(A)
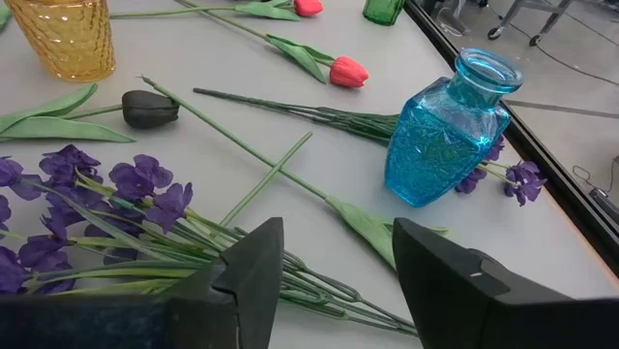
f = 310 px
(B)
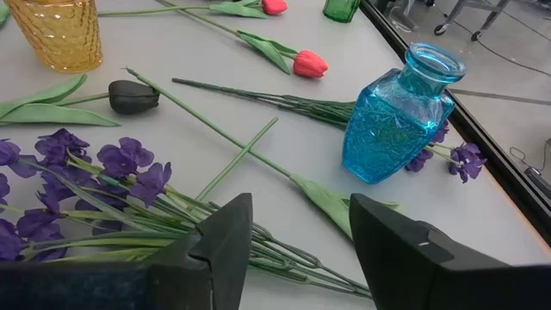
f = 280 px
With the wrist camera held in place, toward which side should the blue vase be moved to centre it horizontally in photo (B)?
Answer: Left
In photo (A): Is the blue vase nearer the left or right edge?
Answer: Right
